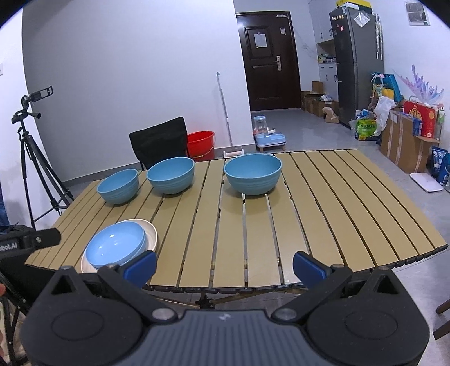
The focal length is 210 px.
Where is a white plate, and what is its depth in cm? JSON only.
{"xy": [150, 231], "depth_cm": 44.0}
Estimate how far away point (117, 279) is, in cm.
7.3
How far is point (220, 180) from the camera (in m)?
0.62
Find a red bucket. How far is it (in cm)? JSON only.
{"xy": [200, 142], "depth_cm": 172.2}
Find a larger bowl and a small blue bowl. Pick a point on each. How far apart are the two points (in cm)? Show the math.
Larger bowl: pixel (122, 189), depth: about 55.4 cm
Small blue bowl: pixel (174, 182), depth: about 54.5 cm
Gap in the image plane: about 16.2 cm
Depth gap = 55.4 - 54.5 = 0.9 cm
Distance = sqrt(gap in the image plane^2 + depth gap^2) = sqrt(16.2^2 + 0.9^2) = 16.2 cm
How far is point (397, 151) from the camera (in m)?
1.41
